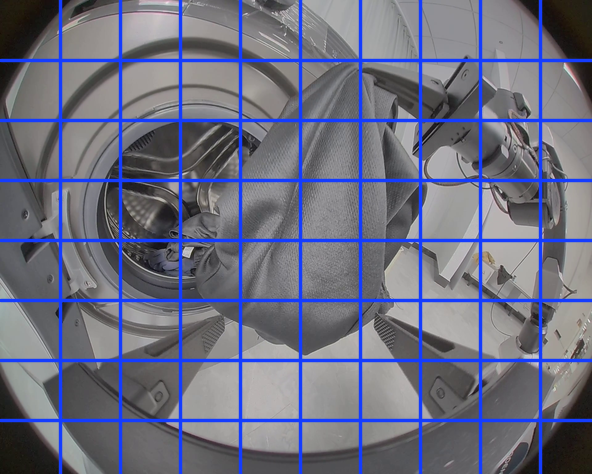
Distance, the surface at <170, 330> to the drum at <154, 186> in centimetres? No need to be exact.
35 cm
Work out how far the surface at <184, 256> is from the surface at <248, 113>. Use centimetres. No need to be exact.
31 cm
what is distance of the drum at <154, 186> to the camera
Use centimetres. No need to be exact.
32 cm
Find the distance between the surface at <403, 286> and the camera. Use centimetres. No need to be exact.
111 cm
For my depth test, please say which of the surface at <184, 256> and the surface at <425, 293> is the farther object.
the surface at <425, 293>
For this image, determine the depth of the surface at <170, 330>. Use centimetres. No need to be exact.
23 cm
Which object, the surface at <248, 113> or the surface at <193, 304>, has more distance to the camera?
the surface at <193, 304>
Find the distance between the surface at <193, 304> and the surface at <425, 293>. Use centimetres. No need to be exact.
158 cm
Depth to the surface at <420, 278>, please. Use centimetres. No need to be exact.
131 cm
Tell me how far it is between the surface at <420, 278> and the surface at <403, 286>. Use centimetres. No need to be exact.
41 cm
